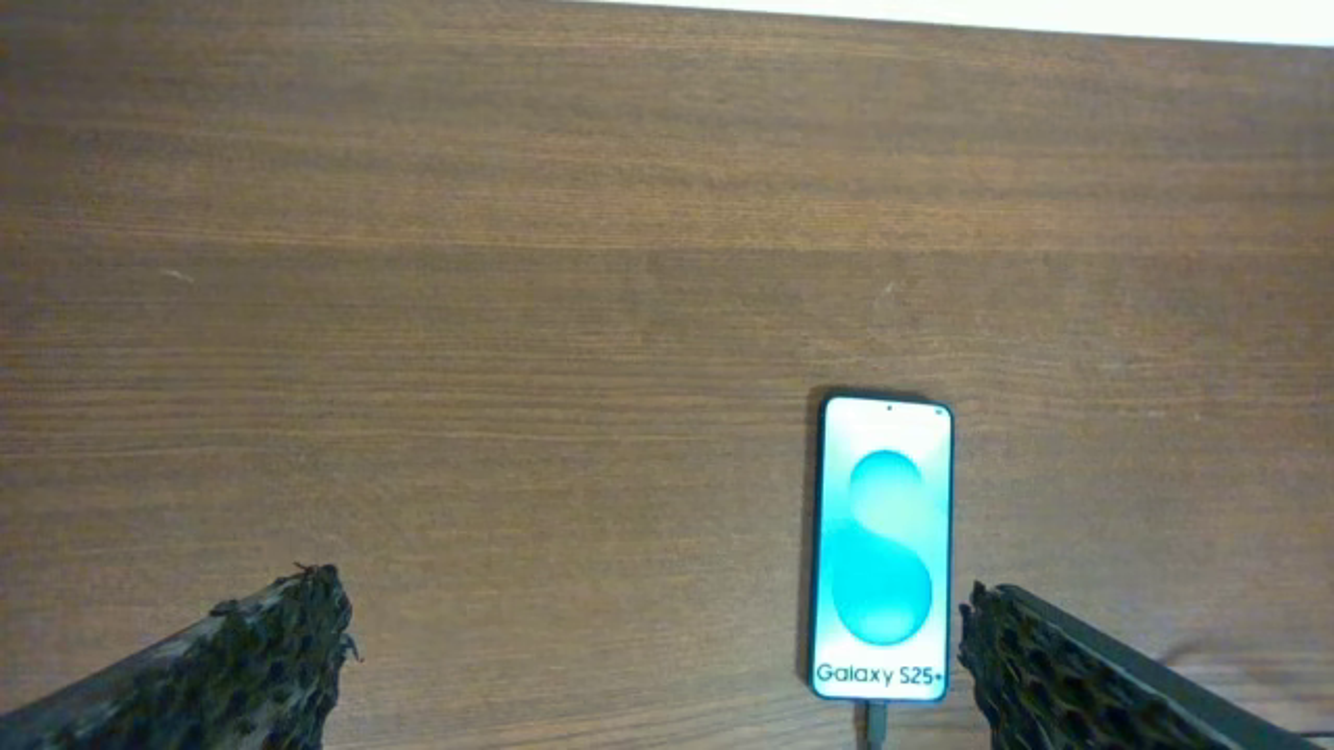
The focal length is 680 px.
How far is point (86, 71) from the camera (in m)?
0.349
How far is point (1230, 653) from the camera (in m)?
0.390
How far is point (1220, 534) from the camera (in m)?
0.400
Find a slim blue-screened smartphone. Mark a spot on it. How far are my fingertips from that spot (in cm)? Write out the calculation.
Where the fingertips would meet: pixel (661, 615), depth ≈ 9.5 cm
Slim blue-screened smartphone: pixel (886, 436), depth ≈ 37.0 cm
Ahead = object depth − fingertip depth = 37.0 − 9.5 = 27.5 cm
Right of the fingertips ≈ 12.0 cm
Down from the fingertips ≈ -0.1 cm
Straight-line distance = √(ahead² + right² + down²) = √(27.5² + 12.0² + (-0.1)²) = 30.0 cm
